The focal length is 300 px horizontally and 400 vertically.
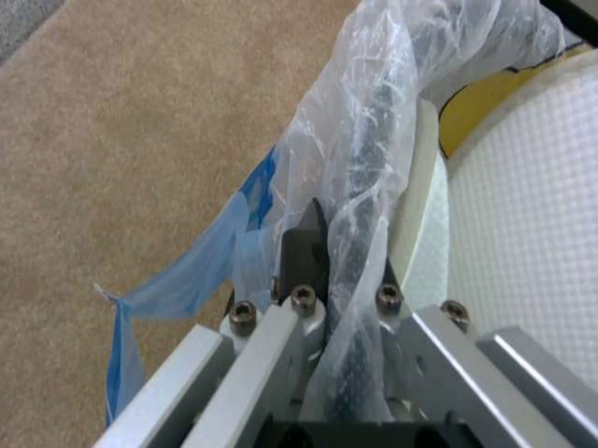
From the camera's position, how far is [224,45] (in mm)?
482

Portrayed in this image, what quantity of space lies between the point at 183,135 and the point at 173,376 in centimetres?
36.3

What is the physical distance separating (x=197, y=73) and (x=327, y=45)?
255 millimetres

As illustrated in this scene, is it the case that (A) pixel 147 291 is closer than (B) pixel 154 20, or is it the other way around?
(A) pixel 147 291

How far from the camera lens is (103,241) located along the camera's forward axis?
32.5 cm

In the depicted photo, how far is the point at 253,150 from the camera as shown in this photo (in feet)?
1.373

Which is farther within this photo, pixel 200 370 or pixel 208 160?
pixel 208 160

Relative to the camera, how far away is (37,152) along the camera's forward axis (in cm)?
34.1

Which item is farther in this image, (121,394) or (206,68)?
(206,68)

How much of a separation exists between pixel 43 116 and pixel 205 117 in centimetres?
18.5

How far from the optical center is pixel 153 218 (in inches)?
13.63

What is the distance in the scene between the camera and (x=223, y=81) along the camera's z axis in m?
0.452

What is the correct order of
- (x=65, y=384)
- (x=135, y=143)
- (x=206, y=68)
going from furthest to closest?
(x=206, y=68) → (x=135, y=143) → (x=65, y=384)

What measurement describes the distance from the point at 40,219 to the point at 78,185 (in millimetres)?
44

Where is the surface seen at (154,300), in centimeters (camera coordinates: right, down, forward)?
(-14.8, 5.8, 31.4)

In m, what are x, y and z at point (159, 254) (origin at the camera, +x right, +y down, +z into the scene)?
(-0.152, 0.024, 0.334)

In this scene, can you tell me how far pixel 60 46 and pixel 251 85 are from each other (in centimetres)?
25.4

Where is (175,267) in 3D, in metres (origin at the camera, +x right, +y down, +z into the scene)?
(-0.132, 0.034, 0.327)

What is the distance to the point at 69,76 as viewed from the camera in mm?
386

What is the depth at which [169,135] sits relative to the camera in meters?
0.391

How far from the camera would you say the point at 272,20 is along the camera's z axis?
21.40 inches

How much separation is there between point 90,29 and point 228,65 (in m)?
0.190

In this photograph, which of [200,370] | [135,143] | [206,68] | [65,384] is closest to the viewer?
[200,370]
